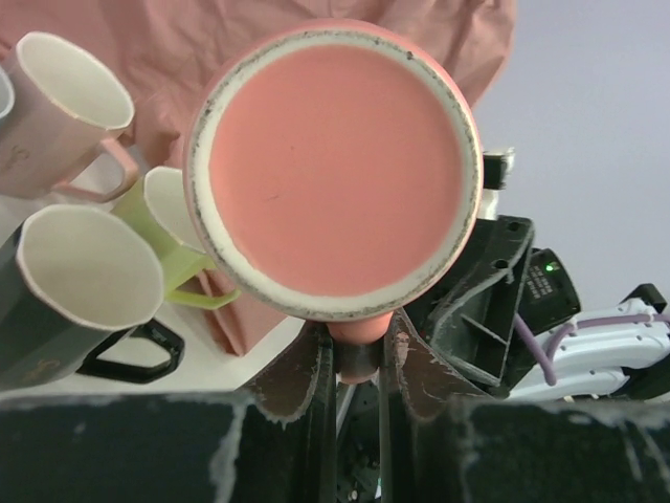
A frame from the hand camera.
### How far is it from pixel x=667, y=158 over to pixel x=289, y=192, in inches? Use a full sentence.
As the crow flies, pixel x=667, y=158 to pixel x=289, y=192 is 29.3 in.

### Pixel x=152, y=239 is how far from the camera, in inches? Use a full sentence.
Pixel x=152, y=239 lies at roughly 13.0 in from the camera.

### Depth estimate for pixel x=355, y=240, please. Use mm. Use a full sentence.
In camera coordinates, pixel x=355, y=240 has a depth of 89 mm.

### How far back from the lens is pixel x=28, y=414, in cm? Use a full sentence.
Measured from the camera, pixel x=28, y=414 is 3.5 cm away.

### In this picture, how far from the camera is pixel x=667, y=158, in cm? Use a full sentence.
The estimated depth of pixel x=667, y=158 from the camera is 62.6 cm.

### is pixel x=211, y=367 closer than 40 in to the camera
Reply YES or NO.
YES.

